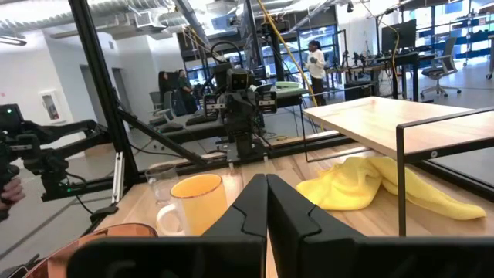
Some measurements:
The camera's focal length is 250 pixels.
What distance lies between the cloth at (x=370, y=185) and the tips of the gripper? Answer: Around 41.7 cm.
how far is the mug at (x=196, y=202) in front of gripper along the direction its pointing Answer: Around 22.2 cm.
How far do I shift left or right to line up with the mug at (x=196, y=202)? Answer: Left: 8.3 cm.
